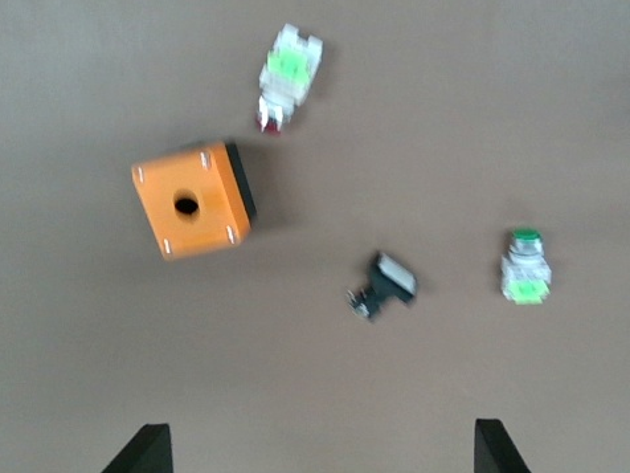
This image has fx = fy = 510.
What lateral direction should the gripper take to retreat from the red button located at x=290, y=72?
Right

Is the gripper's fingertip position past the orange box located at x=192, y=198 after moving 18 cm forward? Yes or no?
No

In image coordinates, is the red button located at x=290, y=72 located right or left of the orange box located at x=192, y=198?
Right

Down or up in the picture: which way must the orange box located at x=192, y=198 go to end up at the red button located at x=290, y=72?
Up

